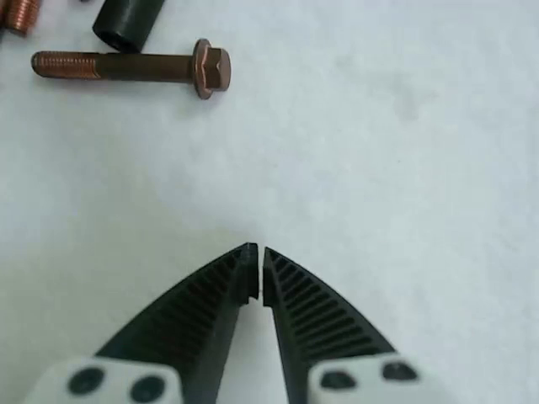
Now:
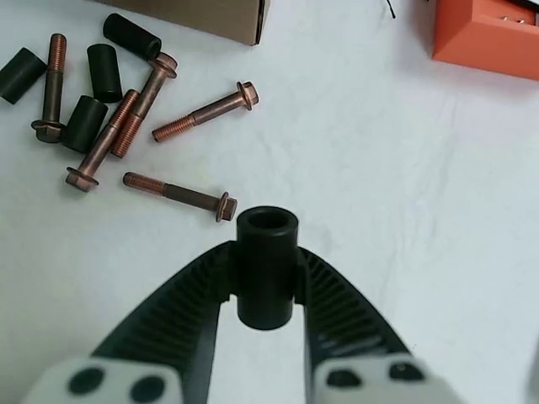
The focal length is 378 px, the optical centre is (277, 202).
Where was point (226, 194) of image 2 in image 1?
[203, 41]
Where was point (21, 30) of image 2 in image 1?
out of view
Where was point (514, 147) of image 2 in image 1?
out of view
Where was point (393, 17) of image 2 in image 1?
out of view
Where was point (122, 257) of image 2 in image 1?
[60, 193]
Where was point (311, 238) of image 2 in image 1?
[375, 94]
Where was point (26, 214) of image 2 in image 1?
out of view
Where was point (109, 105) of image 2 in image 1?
out of view
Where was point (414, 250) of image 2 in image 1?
out of view
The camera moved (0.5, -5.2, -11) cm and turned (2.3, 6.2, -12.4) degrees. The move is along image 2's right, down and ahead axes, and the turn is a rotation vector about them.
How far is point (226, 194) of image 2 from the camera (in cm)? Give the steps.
Same point in image 1: (203, 41)
Lens distortion: small
Without the rotation = (203, 41) rotated by (-2.3, -6.2, 12.4) degrees = (197, 39)
Disparity in y = 39 - 194 = -155 px
Pixels from centre = 39 - 202 = -163 px
Depth = (focal length * move down - pixels from centre * move ahead) / disparity = (378 * (-5.2) - (-163) * (-11)) / (-155) = (-1965.6 - 1793) / (-155) = -3758.6 / (-155) = 24.2 cm
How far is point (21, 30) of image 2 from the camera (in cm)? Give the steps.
Same point in image 1: out of view, so can't triangulate
Depth by eye ~ 25.7 cm
